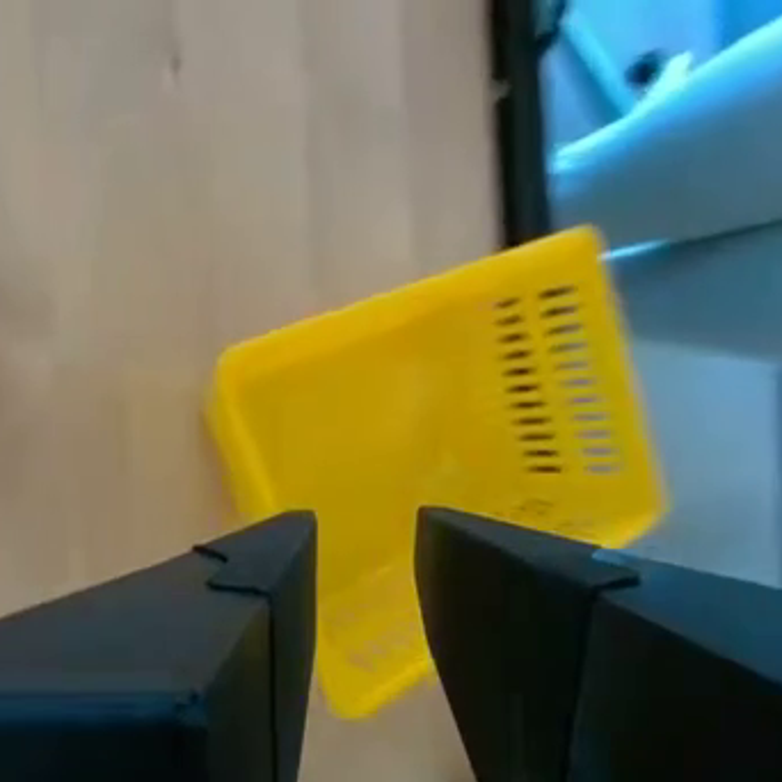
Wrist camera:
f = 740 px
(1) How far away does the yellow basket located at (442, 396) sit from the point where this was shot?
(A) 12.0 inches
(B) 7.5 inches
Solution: (A) 12.0 inches
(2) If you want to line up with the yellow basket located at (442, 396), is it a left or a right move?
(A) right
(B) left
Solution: (A) right
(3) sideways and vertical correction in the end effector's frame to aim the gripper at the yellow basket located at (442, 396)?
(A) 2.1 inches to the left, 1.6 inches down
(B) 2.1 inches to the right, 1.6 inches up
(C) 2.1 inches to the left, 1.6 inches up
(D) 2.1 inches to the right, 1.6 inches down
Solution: (D) 2.1 inches to the right, 1.6 inches down
